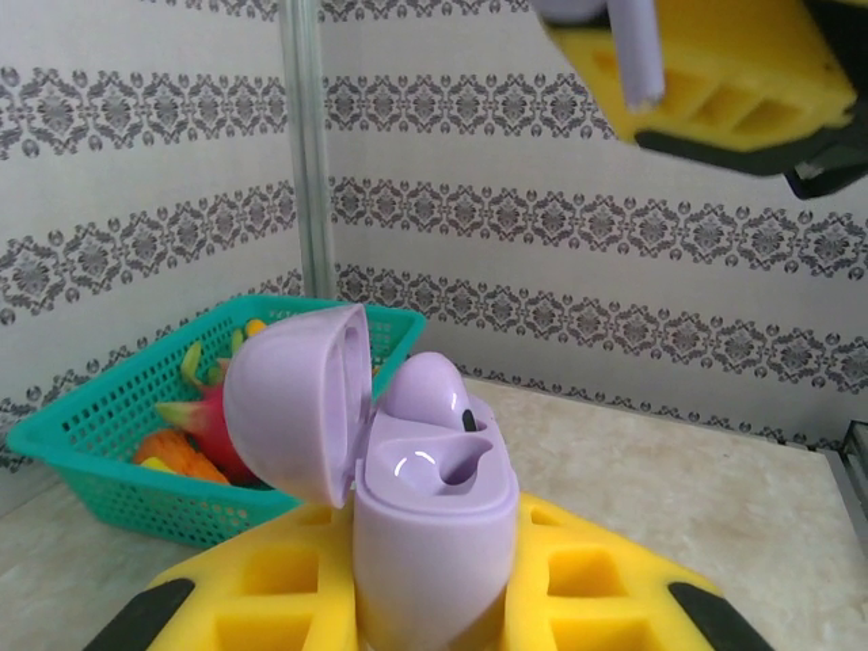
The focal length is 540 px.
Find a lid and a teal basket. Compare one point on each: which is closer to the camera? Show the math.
Lid: pixel (296, 389), depth ≈ 6.4 cm
Teal basket: pixel (88, 433), depth ≈ 47.7 cm
Depths: 6.4 < 47.7
Answer: lid
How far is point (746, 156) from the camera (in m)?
0.116
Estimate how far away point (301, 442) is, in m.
0.064
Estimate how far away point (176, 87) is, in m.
0.576
